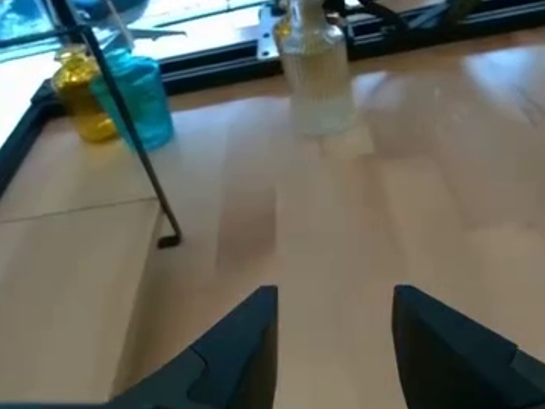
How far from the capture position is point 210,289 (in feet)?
1.17

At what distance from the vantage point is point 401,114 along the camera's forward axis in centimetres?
47.7

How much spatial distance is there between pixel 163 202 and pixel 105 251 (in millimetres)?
57

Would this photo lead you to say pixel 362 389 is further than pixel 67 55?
No

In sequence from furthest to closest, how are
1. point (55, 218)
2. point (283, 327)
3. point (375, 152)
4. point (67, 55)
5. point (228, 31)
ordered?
point (228, 31) > point (67, 55) > point (375, 152) > point (55, 218) > point (283, 327)

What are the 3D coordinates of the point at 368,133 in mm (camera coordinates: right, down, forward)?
(91, -67, 466)

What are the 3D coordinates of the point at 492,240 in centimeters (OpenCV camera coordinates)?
(15.5, 2.6, 33.9)

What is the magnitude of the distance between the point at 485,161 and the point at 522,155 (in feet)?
0.10

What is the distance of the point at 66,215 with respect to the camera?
1.260 feet

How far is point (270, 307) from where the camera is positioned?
0.09m

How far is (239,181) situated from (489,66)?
0.967ft

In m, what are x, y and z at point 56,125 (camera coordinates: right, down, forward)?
(-0.259, -0.095, 0.602)

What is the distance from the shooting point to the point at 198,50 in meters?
0.64

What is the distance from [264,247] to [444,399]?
0.30 m

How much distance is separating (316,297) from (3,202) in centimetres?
34.6

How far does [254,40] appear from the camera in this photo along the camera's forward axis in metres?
0.63

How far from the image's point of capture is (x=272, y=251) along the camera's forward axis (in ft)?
1.23

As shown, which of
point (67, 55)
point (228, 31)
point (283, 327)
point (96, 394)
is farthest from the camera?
point (228, 31)

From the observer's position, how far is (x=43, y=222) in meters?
0.38

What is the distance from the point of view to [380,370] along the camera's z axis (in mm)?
283

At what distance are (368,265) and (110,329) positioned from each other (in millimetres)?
175

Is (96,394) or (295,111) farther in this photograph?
(295,111)

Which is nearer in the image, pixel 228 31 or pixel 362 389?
pixel 362 389
